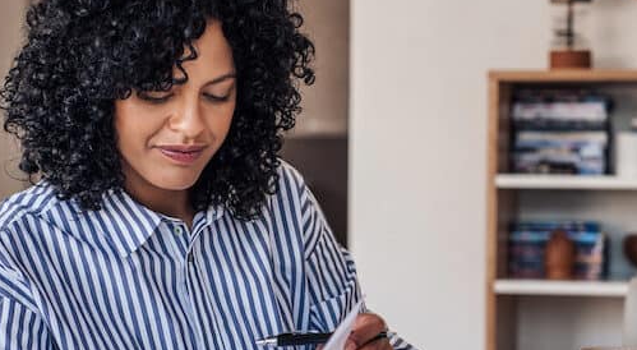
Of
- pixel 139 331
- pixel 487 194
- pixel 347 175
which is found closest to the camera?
pixel 139 331

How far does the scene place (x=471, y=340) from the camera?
345 cm

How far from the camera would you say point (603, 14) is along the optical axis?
133 inches

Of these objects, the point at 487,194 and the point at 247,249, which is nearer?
the point at 247,249

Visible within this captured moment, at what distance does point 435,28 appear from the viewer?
3485 mm

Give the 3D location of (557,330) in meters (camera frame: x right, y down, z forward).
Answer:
(0.60, 0.39, 3.40)

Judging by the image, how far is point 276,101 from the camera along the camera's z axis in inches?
63.2

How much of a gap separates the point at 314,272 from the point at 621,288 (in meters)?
1.58

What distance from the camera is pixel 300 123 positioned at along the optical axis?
4.58m

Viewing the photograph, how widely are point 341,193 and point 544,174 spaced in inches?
56.5

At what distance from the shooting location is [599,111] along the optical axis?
3.15 m

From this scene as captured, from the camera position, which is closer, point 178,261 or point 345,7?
point 178,261

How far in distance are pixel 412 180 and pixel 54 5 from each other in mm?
2110

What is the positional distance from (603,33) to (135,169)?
216 centimetres

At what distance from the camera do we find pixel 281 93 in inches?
63.3

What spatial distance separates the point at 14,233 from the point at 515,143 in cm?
202

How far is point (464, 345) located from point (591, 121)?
2.25ft

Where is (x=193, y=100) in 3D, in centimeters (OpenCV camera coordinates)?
(-13, -7, 139)

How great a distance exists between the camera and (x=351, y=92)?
3.49 meters

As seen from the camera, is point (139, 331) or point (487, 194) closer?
point (139, 331)

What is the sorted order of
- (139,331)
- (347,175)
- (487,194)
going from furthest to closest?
(347,175) → (487,194) → (139,331)

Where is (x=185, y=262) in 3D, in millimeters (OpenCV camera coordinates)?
(-140, 92, 1447)

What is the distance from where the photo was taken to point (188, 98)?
4.55ft
